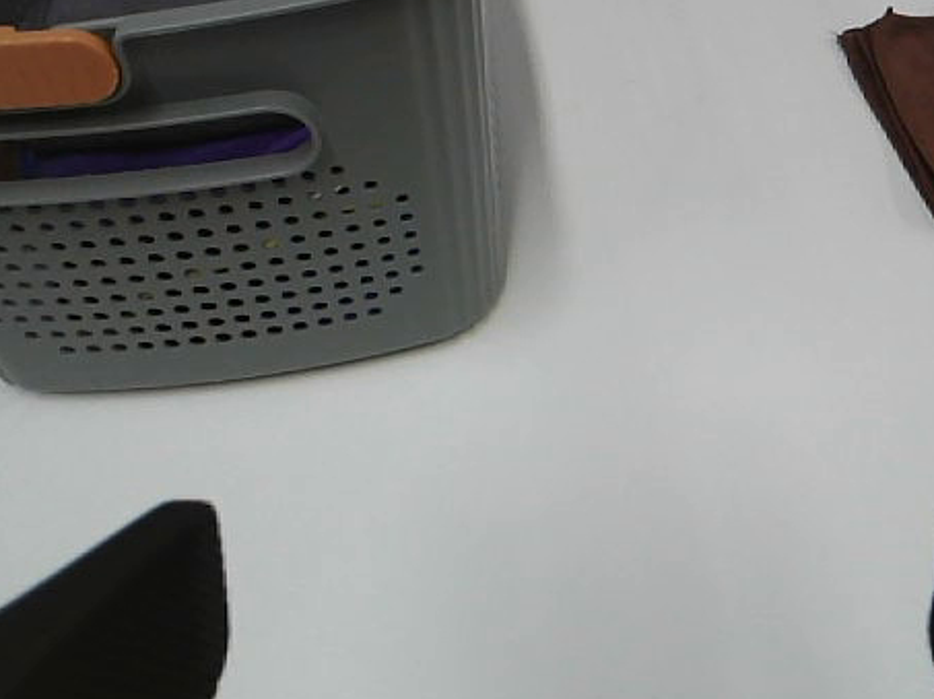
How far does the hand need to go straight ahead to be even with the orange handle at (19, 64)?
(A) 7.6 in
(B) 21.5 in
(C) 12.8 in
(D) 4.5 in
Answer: A
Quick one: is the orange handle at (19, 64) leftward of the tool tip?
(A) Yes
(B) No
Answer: A
